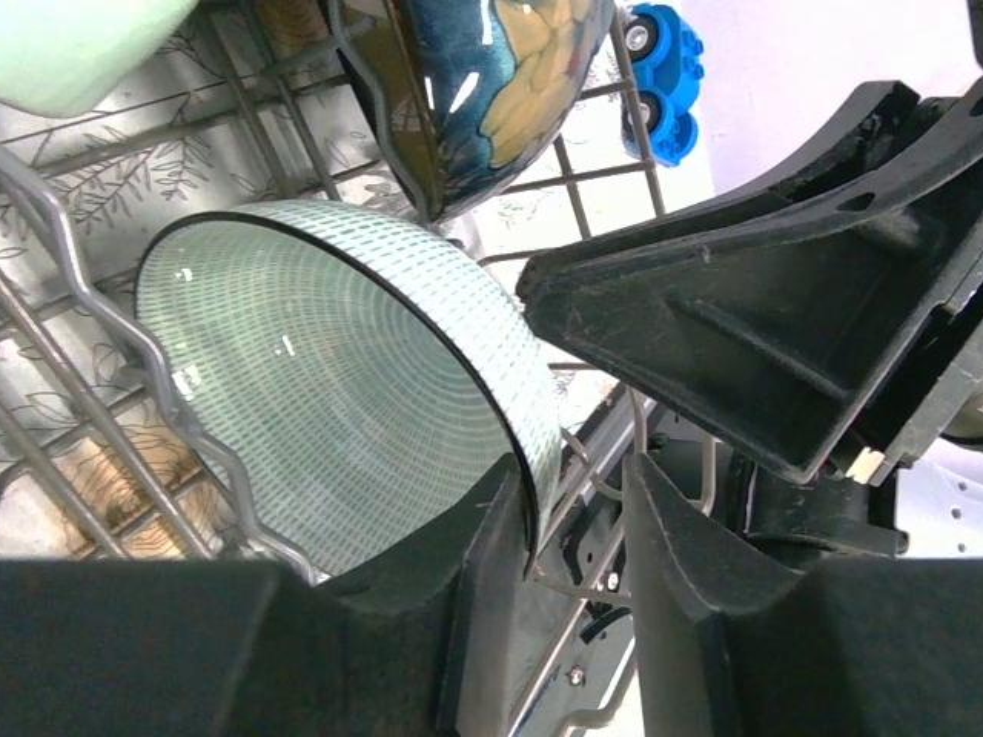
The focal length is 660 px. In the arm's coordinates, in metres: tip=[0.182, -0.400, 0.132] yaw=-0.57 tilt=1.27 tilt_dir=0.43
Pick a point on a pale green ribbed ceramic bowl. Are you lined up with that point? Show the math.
Pale green ribbed ceramic bowl: at (350, 346)
Going straight down, the gripper lands at: (390, 450)
Gap right in the image ≈ -0.011 m
Gap up in the image ≈ 0.027 m
Image right, in the arm's axes = (cos(yaw), sin(yaw)) = (cos(-0.57), sin(-0.57)) = (0.842, -0.540)
Image up, in the arm's axes = (-sin(yaw), cos(yaw)) = (0.540, 0.842)
Move = gap right * image right + gap up * image up = -0.011 * (0.842, -0.540) + 0.027 * (0.540, 0.842) = (0.005, 0.029) m
Target = tip + move = (0.182, -0.400) + (0.005, 0.029) = (0.187, -0.371) m
Length of the move = sqrt(0.005^2 + 0.029^2) = 0.029 m
Lined up (within 0.02 m)? 0.029 >= 0.02, so no
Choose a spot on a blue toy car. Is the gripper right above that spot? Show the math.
Blue toy car: at (662, 45)
Going straight down, the gripper lands at: (390, 450)
Gap right in the image ≈ 0.241 m
Gap up in the image ≈ 0.241 m
Image right, in the arm's axes = (cos(yaw), sin(yaw)) = (cos(-0.57), sin(-0.57)) = (0.842, -0.540)
Image up, in the arm's axes = (-sin(yaw), cos(yaw)) = (0.540, 0.842)
Move = gap right * image right + gap up * image up = 0.241 * (0.842, -0.540) + 0.241 * (0.540, 0.842) = (0.333, 0.073) m
Target = tip + move = (0.182, -0.400) + (0.333, 0.073) = (0.515, -0.327) m
Length of the move = sqrt(0.333^2 + 0.073^2) = 0.341 m
Lined up (within 0.02 m)? 0.341 >= 0.02, so no
